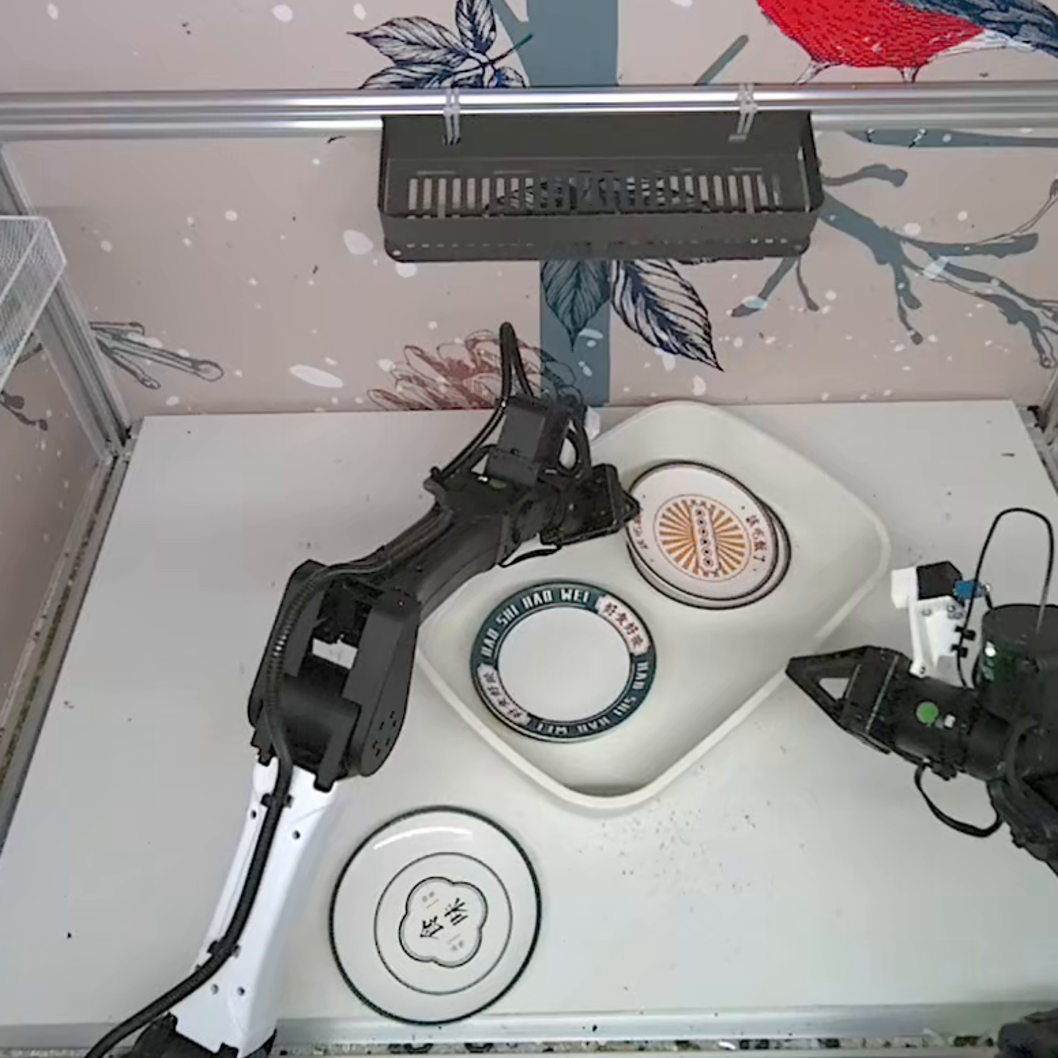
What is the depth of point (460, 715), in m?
0.88
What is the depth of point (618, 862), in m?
0.89
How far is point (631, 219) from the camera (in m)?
1.07
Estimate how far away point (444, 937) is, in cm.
83.9
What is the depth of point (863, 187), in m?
1.03
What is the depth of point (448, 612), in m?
1.03
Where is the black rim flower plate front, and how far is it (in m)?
(436, 917), 0.849 m
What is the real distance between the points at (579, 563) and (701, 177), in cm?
41.5
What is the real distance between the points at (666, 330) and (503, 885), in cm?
66.0
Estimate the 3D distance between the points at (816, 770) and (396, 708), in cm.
46.6
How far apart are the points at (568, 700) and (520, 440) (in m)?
0.26
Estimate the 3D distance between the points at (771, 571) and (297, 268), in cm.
62.2
